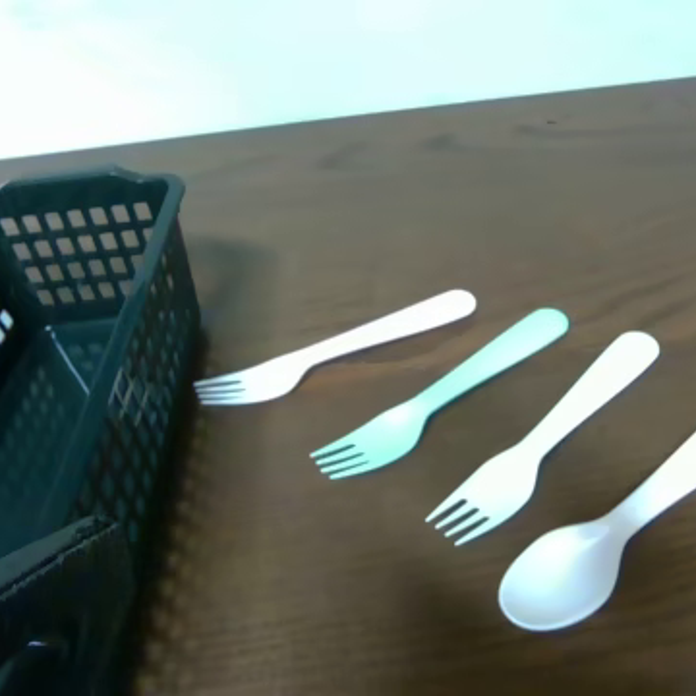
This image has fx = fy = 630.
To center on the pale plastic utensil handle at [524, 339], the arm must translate right.
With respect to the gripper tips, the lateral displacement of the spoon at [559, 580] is 5.3 centimetres to the right.
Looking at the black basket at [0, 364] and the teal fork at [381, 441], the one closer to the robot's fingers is the teal fork.
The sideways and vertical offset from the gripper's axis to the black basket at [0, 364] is 22.7 centimetres to the left and 7.8 centimetres down.
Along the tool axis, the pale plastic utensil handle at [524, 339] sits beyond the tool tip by 23.9 centimetres.
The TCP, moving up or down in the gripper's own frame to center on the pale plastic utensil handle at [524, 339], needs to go 6.7 centimetres down.
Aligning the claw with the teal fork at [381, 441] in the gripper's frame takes 1.8 centimetres to the left and 9.2 centimetres down.
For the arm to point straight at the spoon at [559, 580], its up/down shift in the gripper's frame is 10.8 centimetres down.
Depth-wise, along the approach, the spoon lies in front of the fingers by 10.7 centimetres.
